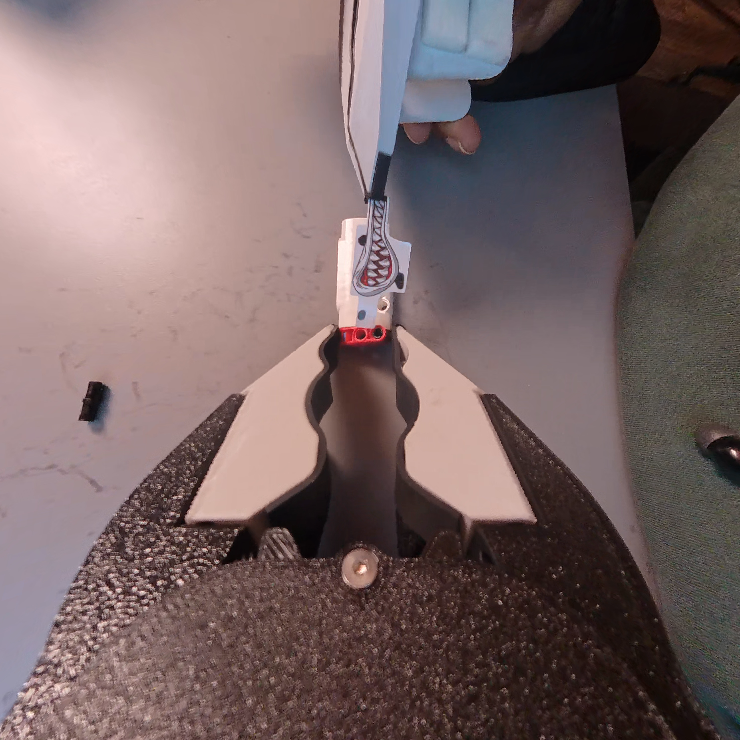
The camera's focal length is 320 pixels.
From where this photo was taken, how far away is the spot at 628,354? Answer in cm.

That's 18 cm.

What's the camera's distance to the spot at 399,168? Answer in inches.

7 in from the camera.

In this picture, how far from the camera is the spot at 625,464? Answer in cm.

It's 17 cm away.

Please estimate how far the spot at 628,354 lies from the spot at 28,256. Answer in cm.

About 30 cm apart.

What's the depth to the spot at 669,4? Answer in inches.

Looks like 56 in.

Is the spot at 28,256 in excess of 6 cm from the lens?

Yes

